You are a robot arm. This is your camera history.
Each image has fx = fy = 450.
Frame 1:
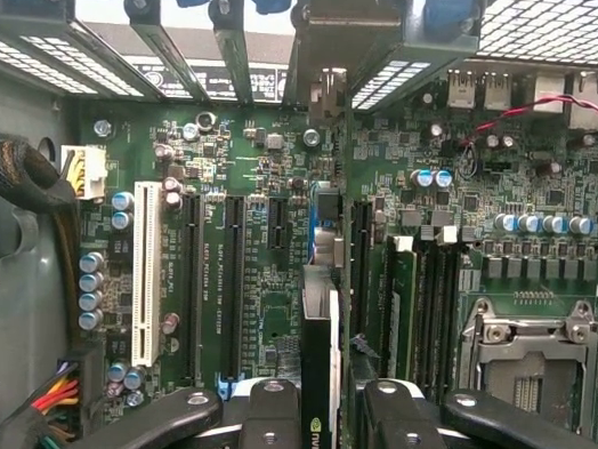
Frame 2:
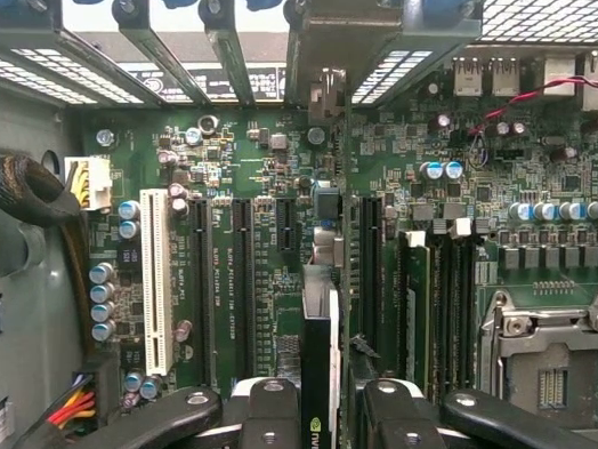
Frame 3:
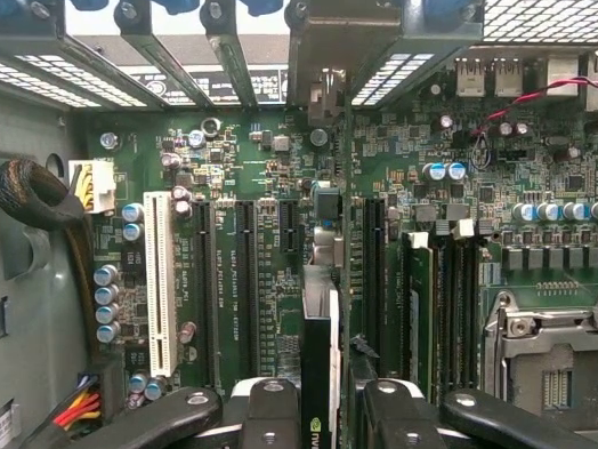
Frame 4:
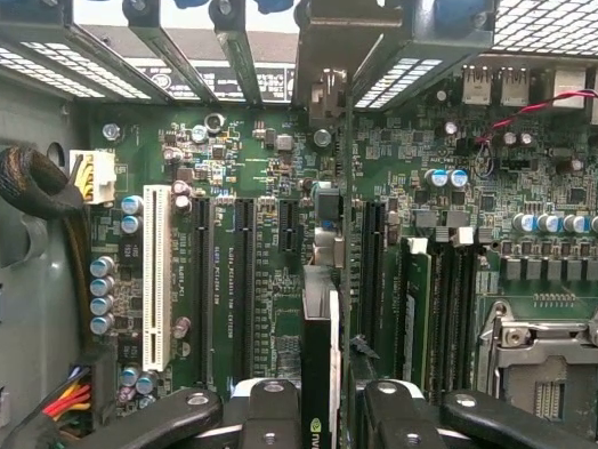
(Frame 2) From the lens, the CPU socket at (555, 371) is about 230mm away.
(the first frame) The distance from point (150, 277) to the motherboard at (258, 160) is 75mm.
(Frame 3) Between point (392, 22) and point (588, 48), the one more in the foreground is point (392, 22).
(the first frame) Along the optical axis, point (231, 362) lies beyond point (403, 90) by 58mm.
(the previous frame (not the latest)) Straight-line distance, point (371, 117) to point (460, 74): 44mm.
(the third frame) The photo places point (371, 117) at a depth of 217mm.
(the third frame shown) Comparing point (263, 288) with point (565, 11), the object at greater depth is point (263, 288).
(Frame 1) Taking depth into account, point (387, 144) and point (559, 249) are 107mm apart.
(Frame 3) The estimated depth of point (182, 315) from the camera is 220mm.
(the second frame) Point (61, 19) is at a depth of 105mm.
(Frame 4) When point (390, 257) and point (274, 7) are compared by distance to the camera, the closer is point (274, 7).
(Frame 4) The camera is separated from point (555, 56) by 181mm.
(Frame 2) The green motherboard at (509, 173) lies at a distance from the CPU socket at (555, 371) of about 105mm.
